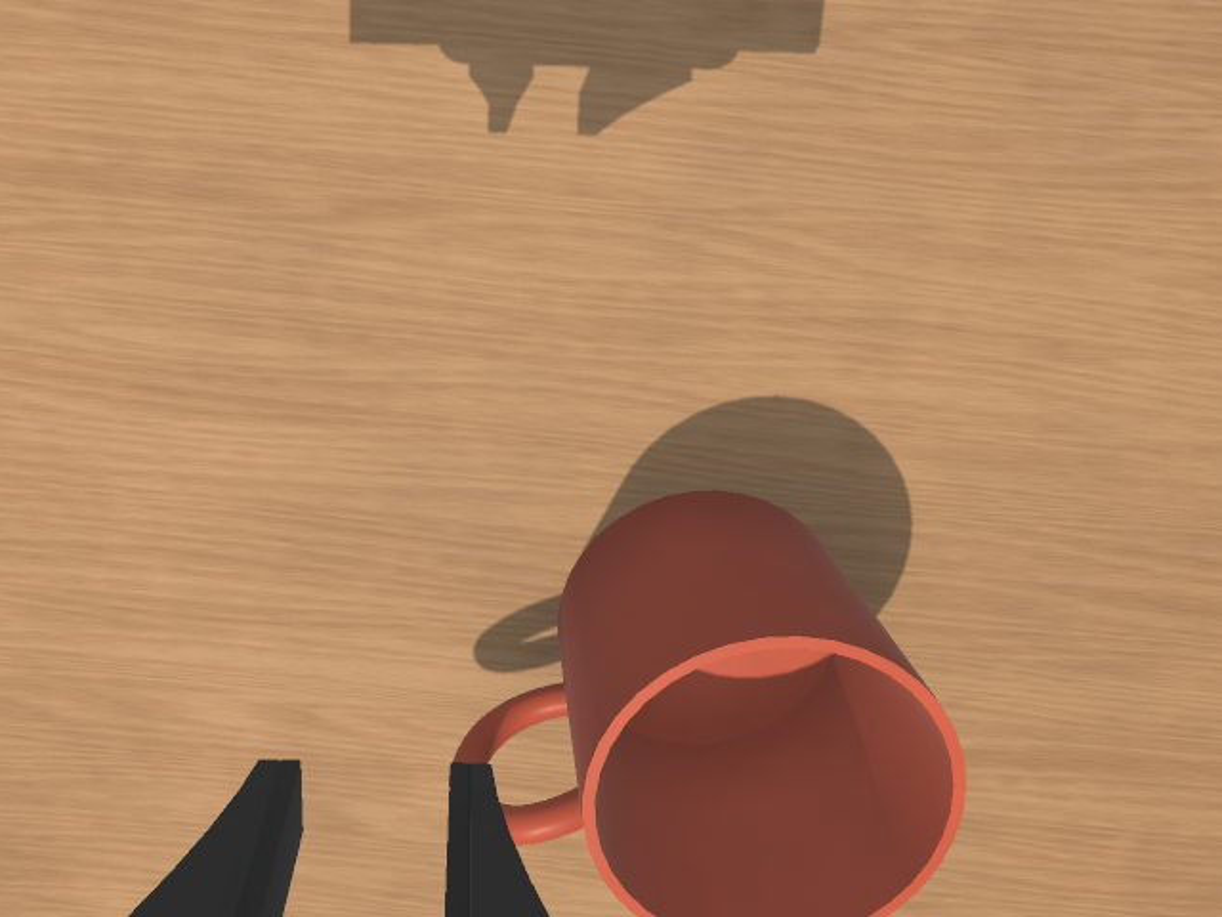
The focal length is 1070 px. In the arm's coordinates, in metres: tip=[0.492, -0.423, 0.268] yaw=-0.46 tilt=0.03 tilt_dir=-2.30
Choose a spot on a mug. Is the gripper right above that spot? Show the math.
Mug: pixel (741, 736)
Spot straight below the gripper: (440, 371)
Gap right in the image ≈ 0.099 m
Gap up in the image ≈ -0.119 m
Image right, in the arm's axes = (cos(yaw), sin(yaw)) = (cos(-0.46), sin(-0.46)) = (0.896, -0.444)
Image up, in the arm's axes = (-sin(yaw), cos(yaw)) = (0.444, 0.896)
Move = gap right × image right + gap up × image up = 0.099 × (0.896, -0.444) + (-0.119) × (0.444, 0.896) = (0.036, -0.151) m
Goal = tip + move = (0.492, -0.423) + (0.036, -0.151) = (0.528, -0.574) m
Distance to move = √(0.036² + (-0.151)²) = 0.155 m
Lined up (within 0.02 m)? 0.155 ≥ 0.02, so no
